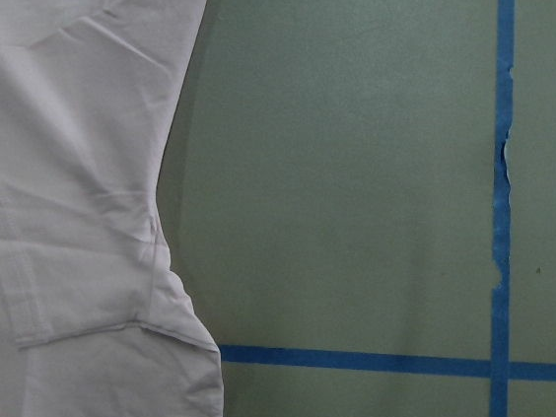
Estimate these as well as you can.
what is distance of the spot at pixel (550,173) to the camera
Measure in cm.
I'd estimate 27 centimeters.
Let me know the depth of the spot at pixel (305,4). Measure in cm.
28 centimeters.
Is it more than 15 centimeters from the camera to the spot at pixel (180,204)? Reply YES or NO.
YES
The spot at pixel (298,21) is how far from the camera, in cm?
Somewhere near 28 centimeters.
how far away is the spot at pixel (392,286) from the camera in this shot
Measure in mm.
Looks like 267 millimeters.
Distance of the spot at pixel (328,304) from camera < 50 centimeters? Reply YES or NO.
YES
